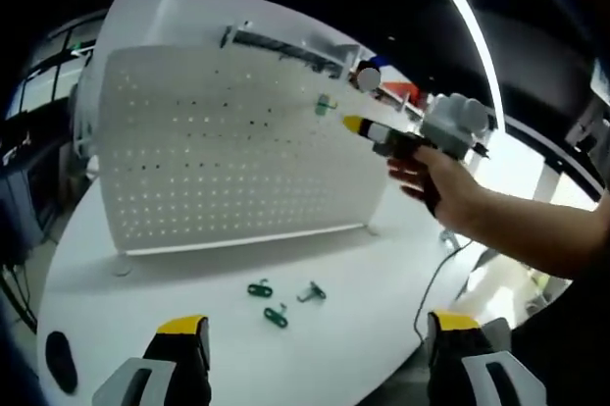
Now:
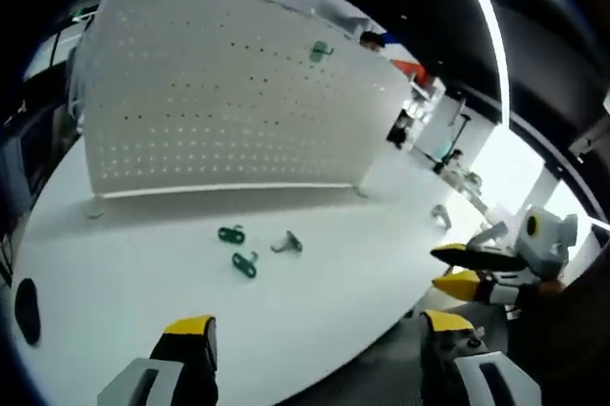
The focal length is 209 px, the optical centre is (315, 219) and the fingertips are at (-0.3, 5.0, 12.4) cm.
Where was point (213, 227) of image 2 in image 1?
[241, 283]
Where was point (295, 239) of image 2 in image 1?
[318, 288]
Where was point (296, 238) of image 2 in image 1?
[319, 288]
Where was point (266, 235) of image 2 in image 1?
[291, 287]
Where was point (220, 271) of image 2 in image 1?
[253, 324]
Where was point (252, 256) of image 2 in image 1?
[281, 308]
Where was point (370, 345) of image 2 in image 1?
[394, 372]
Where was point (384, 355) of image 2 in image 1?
[407, 378]
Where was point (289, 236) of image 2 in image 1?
[313, 286]
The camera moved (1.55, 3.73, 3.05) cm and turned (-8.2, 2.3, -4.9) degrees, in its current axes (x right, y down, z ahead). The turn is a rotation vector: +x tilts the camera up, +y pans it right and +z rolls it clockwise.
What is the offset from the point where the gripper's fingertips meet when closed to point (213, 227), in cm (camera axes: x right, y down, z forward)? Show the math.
In image 1: (241, 283)
Lens distortion: too large to triangulate
Estimated depth ~ 31.9 cm
Right of the camera ~ -17.1 cm
Down from the camera ~ 1.3 cm
From the fingertips = (right, down, depth) - fingertips = (-17.1, 1.3, 31.9) - (-0.3, 5.0, 12.4) = (-16.8, -3.7, 19.5) cm
If I closed now, would that point be between the fingertips? no
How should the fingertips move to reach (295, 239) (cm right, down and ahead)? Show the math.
In image 1: (318, 288)
Lens distortion: too large to triangulate
Estimated depth ~ 34.5 cm
Right of the camera = (x - centre x) * depth / focal length = (295 - 315) * 34.5 / 209 = -3.3 cm
Down from the camera = (y - centre y) * depth / focal length = (239 - 219) * 34.5 / 209 = 3.3 cm
From the fingertips = (right, down, depth) - fingertips = (-3.3, 3.3, 34.5) - (-0.3, 5.0, 12.4) = (-3.0, -1.7, 22.1) cm
If I closed now, would that point be between the fingertips? no
